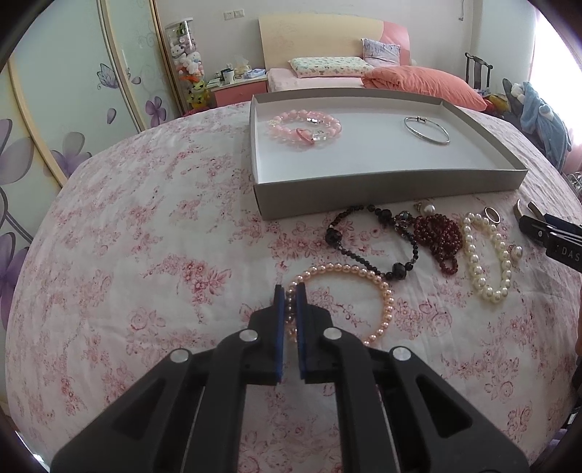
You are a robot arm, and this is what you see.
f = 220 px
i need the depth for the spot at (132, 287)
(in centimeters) 13.7
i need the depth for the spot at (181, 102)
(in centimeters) 170.6
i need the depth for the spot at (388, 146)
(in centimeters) 21.7
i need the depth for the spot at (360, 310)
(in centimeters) 12.0
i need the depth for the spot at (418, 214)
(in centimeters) 15.8
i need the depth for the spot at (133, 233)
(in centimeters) 17.0
